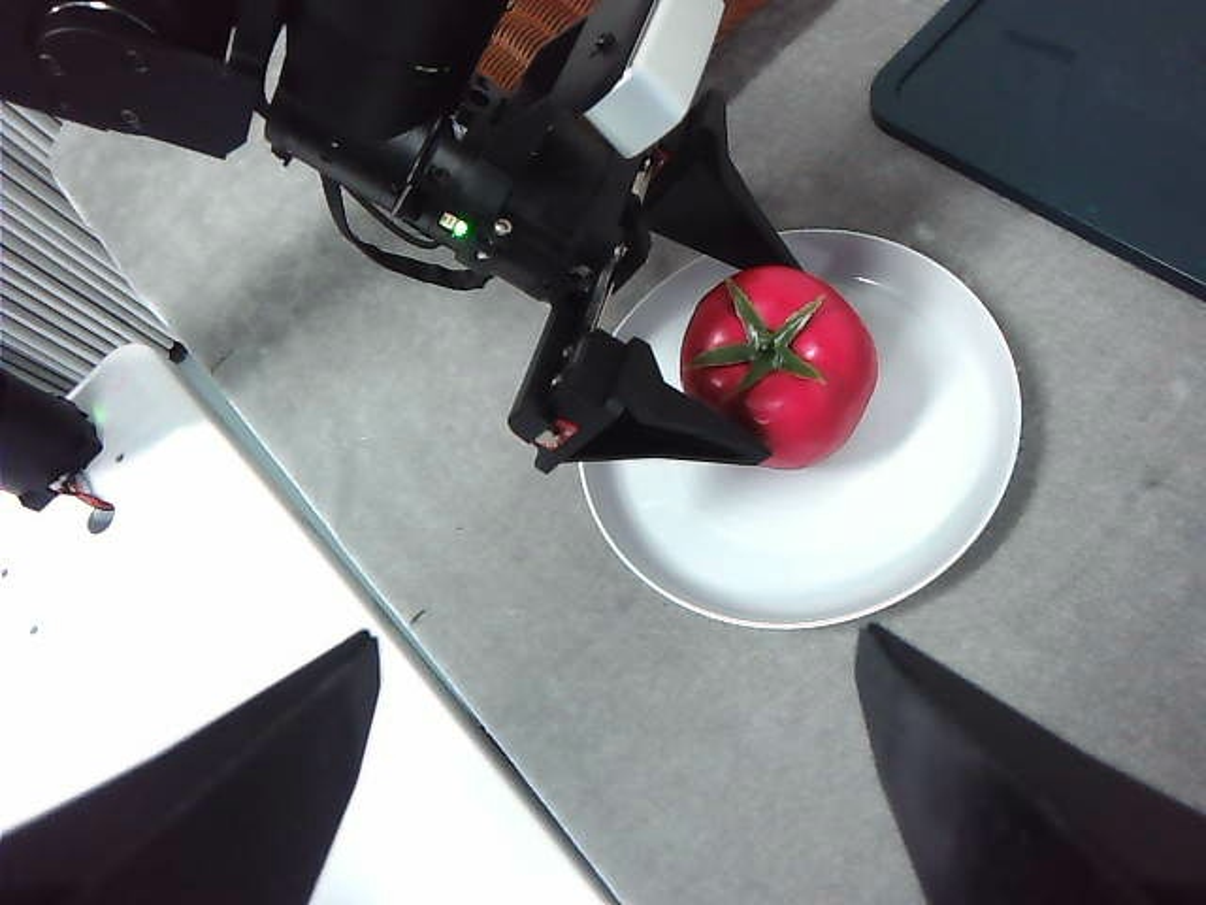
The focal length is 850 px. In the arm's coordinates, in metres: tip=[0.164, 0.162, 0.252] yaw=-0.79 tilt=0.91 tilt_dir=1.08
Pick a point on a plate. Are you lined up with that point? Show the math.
Plate: at (907, 510)
Where the gripper would land if it went straight down: (832, 803)
Error right in the image: about 0.043 m
Error up in the image: about 0.107 m
Image right, in the arm's axes = (cos(yaw), sin(yaw)) = (cos(-0.79), sin(-0.79)) = (0.704, -0.710)
Image up, in the arm's axes = (-sin(yaw), cos(yaw)) = (0.710, 0.704)
Move = error right * image right + error up * image up = 0.043 * (0.704, -0.710) + 0.107 * (0.710, 0.704) = (0.106, 0.045) m
Target = tip + move = (0.164, 0.162) + (0.106, 0.045) = (0.270, 0.207) m
Distance to move = sqrt(0.106^2 + 0.045^2) = 0.115 m
Lined up (within 0.02 m)? 0.115 >= 0.02, so no
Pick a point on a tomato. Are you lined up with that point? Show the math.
Tomato: at (781, 368)
Where the gripper would land if it went straight down: (832, 803)
Error right in the image: about 0.006 m (measured parallel to the ground, though from here the point appears left of the landing spot)
Error up in the image: about 0.145 m
Image right, in the arm's axes = (cos(yaw), sin(yaw)) = (cos(-0.79), sin(-0.79)) = (0.704, -0.710)
Image up, in the arm's axes = (-sin(yaw), cos(yaw)) = (0.710, 0.704)
Move = error right * image right + error up * image up = 0.006 * (0.704, -0.710) + 0.145 * (0.710, 0.704) = (0.107, 0.098) m
Target = tip + move = (0.164, 0.162) + (0.107, 0.098) = (0.271, 0.260) m
Distance to move = sqrt(0.107^2 + 0.098^2) = 0.145 m
Lined up (within 0.02 m)? 0.145 >= 0.02, so no
